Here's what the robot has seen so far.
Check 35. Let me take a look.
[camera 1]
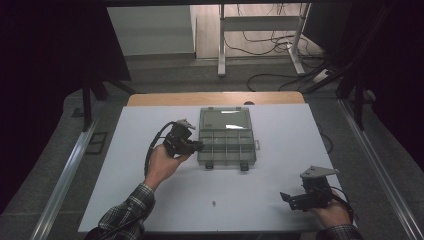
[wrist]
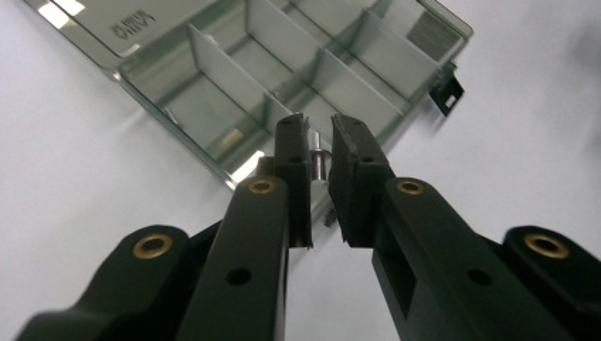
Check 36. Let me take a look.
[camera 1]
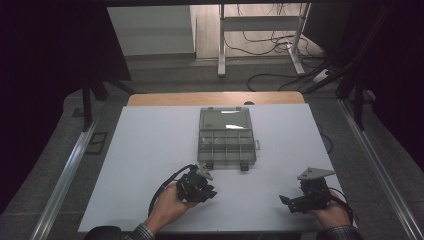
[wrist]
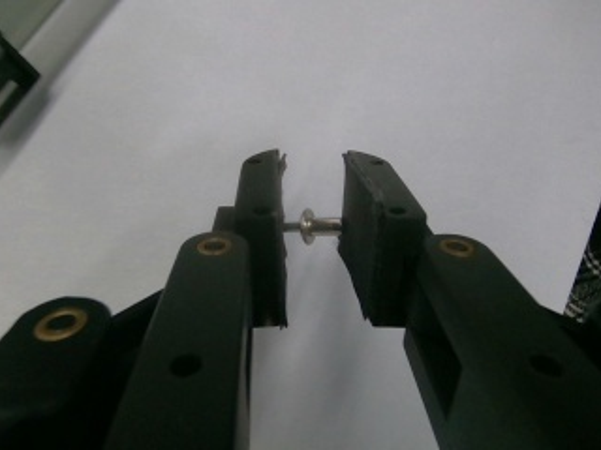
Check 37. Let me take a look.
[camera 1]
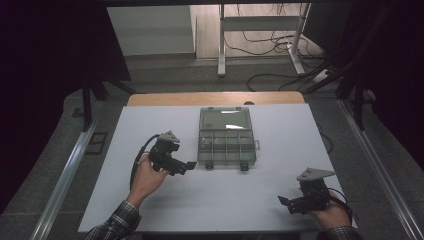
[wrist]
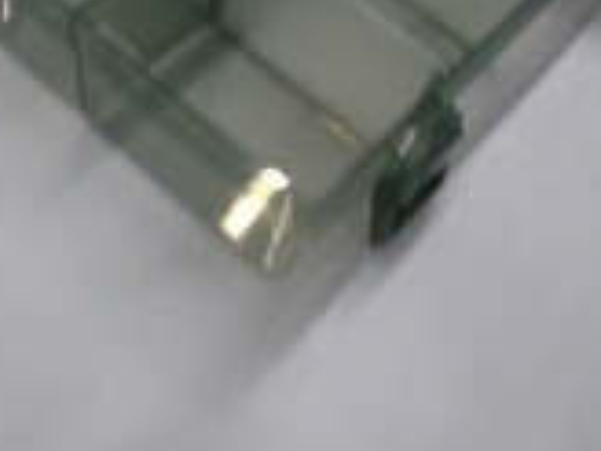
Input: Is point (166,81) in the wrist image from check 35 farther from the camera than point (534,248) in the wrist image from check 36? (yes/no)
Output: yes
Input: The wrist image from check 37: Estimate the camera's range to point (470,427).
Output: 185 mm
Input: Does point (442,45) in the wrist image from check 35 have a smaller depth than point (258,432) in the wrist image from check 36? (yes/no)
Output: no
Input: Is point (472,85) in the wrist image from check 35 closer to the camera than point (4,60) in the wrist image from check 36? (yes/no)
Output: no
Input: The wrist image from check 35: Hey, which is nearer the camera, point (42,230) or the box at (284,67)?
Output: point (42,230)
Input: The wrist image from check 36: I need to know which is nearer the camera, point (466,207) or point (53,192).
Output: point (53,192)
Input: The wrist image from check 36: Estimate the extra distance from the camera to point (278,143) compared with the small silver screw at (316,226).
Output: 26 mm
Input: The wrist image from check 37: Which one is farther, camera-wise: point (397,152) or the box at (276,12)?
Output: the box at (276,12)
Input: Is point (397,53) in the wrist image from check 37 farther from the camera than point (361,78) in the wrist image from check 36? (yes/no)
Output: yes
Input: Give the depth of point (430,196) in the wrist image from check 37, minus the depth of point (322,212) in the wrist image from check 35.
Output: 36 mm
